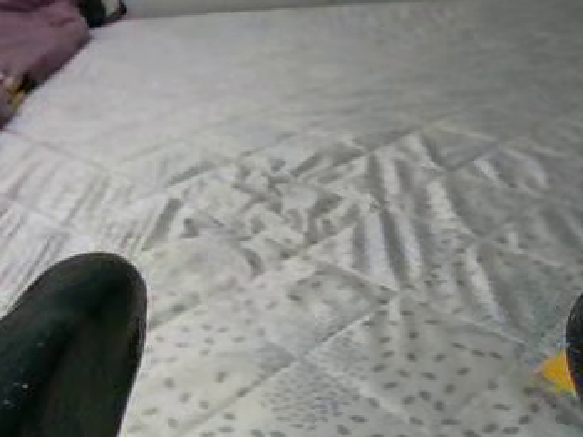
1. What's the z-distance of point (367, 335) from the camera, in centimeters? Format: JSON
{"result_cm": 43.5}
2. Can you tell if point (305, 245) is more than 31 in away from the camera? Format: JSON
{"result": false}
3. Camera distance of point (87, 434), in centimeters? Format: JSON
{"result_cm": 7.9}
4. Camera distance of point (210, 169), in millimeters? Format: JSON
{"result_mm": 703}
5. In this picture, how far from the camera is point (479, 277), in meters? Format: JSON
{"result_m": 0.485}
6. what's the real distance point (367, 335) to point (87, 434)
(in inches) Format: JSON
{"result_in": 14.4}
